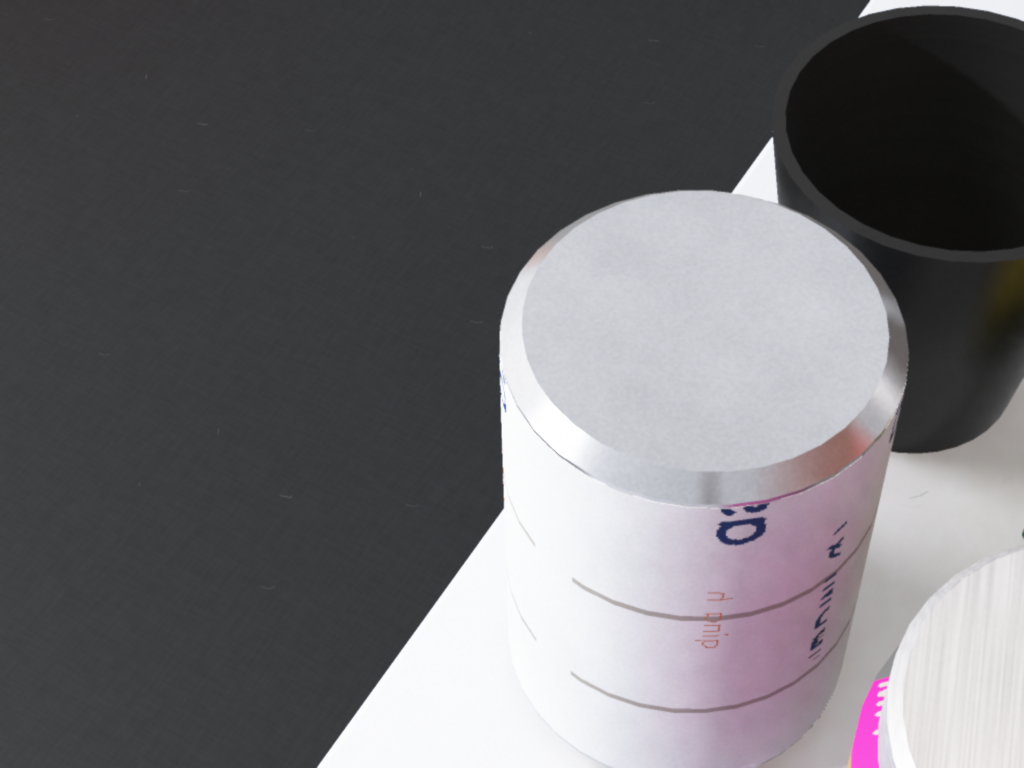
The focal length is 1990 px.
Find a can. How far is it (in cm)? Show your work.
Location: (692, 473)
Opposite edges: (504, 479), (884, 479)
Apparent size = 884 - 504 = 380 px
True size ~ 7.1 cm
Distance from the camera = focal length * true size / apparent size = 1990 * 7.1 / 380 = 37.2 cm
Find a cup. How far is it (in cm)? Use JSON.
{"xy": [923, 176], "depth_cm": 48.2}
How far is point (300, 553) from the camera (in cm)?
137.3
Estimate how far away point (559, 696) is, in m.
0.41
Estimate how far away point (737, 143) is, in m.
1.61
